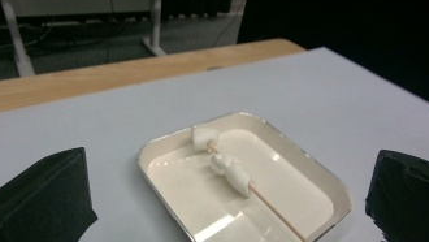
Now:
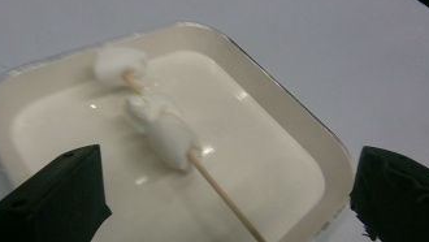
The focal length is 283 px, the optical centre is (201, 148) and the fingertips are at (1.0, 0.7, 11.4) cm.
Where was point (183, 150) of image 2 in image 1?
[247, 182]
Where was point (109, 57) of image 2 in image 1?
[201, 132]
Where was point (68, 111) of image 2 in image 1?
[172, 163]
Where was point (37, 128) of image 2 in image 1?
[159, 172]
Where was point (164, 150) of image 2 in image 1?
[236, 182]
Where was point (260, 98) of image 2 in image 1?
[288, 157]
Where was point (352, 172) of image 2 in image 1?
[349, 197]
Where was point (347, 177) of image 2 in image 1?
[345, 201]
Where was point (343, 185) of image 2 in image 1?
[343, 206]
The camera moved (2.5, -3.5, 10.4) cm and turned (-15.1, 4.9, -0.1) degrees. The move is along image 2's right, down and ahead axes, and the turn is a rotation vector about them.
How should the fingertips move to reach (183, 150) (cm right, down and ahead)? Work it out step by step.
In image 1: (247, 182)
Lens distortion: small
Corrected for the turn = (247, 182) rotated by (15.1, -4.9, 0.1) degrees = (222, 107)
Parallax in y = 107 − 150 = -43 px
Pixels from centre = 107 − 148 = -41 px
Depth = (focal length × move down − pixels from centre × move ahead) ÷ parallax = (283 × (-3.5) − (-41) × 10.4) ÷ (-43) = (-990.5 − (-426.4)) ÷ (-43) = -564.1 ÷ (-43) = 13.1 cm
Right of the camera = (x − centre x) × depth ÷ focal length = (183 − 201) × 13.1 ÷ 283 = -0.8 cm
Down from the camera = (y − centre y) × depth ÷ focal length = (150 − 148) × 13.1 ÷ 283 = 0.1 cm
Offset = (right, down, depth) − fingertips = (-0.8, 0.1, 13.1) − (1.0, 0.7, 11.4) = (-1.8, -0.6, 1.7) cm
Would closing now pinch that exact spot? no
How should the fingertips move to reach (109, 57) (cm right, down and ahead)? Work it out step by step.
In image 1: (201, 132)
Lens distortion: small
Corrected for the turn = (201, 132) rotated by (15.1, -4.9, 0.1) degrees = (176, 54)
Parallax in x = 176 − 109 = 67 px
Pixels from centre = 176 − 201 = -25 px
Depth = (focal length × move right − pixels from centre × move ahead) ÷ parallax = (283 × 2.5 − (-25) × 10.4) ÷ 67 = (707.5 − (-260)) ÷ 67 = 967.5 ÷ 67 = 14.4 cm
Right of the camera = (x − centre x) × depth ÷ focal length = (109 − 201) × 14.4 ÷ 283 = -4.7 cm
Down from the camera = (y − centre y) × depth ÷ focal length = (57 − 148) × 14.4 ÷ 283 = -4.6 cm
Offset = (right, down, depth) − fingertips = (-4.7, -4.6, 14.4) − (1.0, 0.7, 11.4) = (-5.7, -5.3, 3.0) cm
Would closing now pinch that exact spot? no
